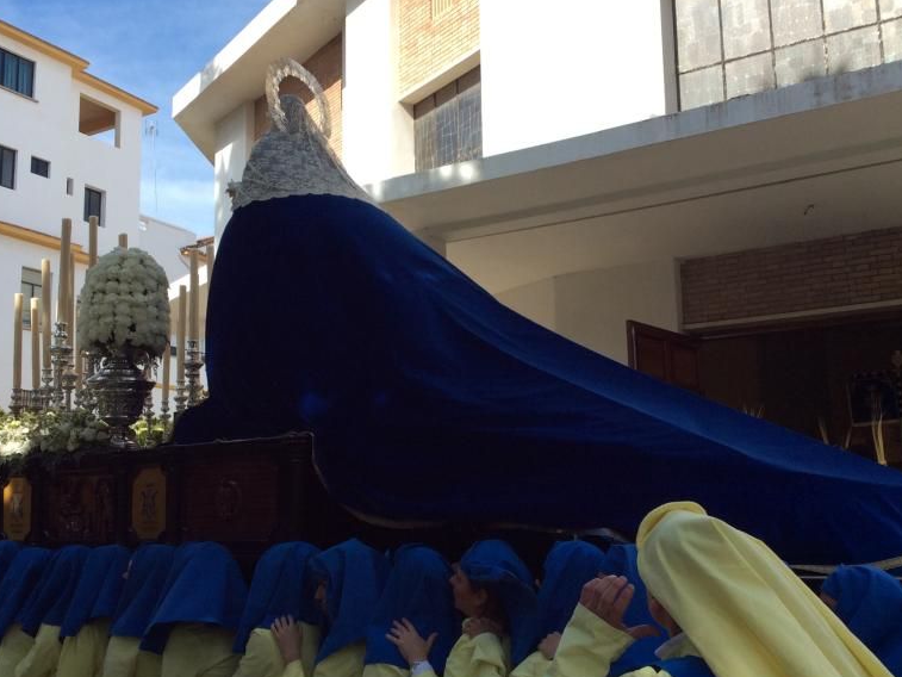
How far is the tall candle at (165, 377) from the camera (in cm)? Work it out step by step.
Edge pixels: (166, 347), (165, 413)
Actual size ≈ 36.0 cm
Size in the image = √((166 − 165)² + (413 − 347)²) = 66 px
Focal length ≈ 1050 px
Depth = focal length × actual size ÷ size in the image = 1050 × 36.0 ÷ 66 = 572.7 cm
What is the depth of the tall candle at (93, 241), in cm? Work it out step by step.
Edge pixels: (94, 215), (93, 265)
Actual size ≈ 27.1 cm
Size in the image = √((94 − 93)² + (265 − 215)²) = 50 px
Depth = focal length × actual size ÷ size in the image = 1050 × 27.1 ÷ 50 = 569.1 cm
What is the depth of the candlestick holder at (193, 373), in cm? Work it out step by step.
Edge pixels: (193, 340), (193, 405)
Actual size ≈ 33.4 cm
Size in the image = 405 − 340 = 65 px
Depth = focal length × actual size ÷ size in the image = 1050 × 33.4 ÷ 65 = 539.5 cm
